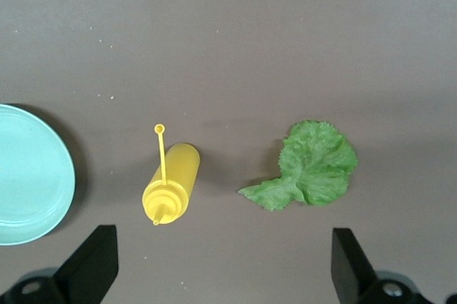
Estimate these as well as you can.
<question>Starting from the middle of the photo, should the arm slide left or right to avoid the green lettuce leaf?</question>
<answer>Left</answer>
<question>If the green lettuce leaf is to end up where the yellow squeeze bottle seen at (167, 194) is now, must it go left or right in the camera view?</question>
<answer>Left</answer>
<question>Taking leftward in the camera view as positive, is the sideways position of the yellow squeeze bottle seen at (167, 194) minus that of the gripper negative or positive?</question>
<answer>Positive</answer>
